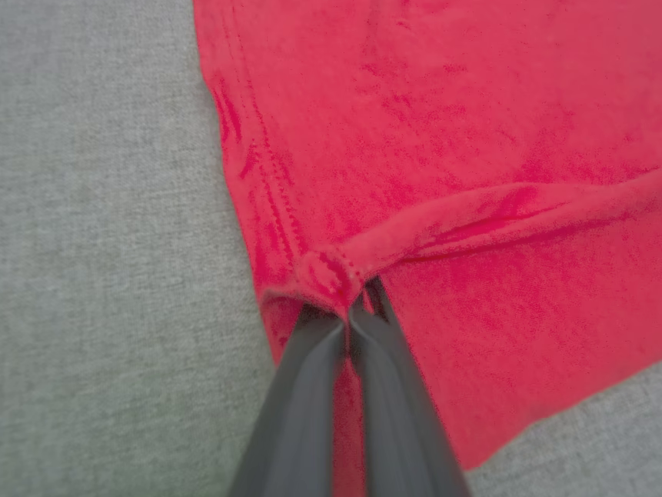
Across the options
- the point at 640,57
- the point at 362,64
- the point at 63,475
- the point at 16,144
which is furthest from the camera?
the point at 640,57

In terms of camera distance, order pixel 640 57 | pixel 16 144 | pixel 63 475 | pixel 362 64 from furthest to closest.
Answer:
pixel 640 57, pixel 362 64, pixel 16 144, pixel 63 475

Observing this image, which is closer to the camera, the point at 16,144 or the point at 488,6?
the point at 16,144

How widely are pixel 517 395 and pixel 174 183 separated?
0.13 metres

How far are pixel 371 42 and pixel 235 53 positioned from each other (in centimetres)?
5.8

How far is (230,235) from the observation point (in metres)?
0.12

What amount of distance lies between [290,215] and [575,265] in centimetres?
10.1

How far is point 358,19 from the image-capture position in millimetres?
163

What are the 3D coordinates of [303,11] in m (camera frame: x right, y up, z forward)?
(-0.012, 0.103, 0.160)

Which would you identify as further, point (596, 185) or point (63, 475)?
point (596, 185)

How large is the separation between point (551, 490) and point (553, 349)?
40 mm

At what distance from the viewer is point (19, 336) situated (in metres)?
0.10

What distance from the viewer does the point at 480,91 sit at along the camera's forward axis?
0.15 metres

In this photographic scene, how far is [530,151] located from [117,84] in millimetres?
162

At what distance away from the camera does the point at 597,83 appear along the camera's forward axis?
0.16 meters

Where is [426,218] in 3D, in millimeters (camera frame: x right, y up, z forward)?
(31, 10, 119)

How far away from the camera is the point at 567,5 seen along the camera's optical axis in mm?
185

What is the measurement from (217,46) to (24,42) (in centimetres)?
7.6

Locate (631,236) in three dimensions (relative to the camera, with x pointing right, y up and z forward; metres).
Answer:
(0.113, 0.004, 0.132)

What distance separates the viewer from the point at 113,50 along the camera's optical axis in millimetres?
148

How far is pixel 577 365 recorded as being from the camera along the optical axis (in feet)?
0.38

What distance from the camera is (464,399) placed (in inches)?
4.23

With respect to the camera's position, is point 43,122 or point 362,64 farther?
point 362,64
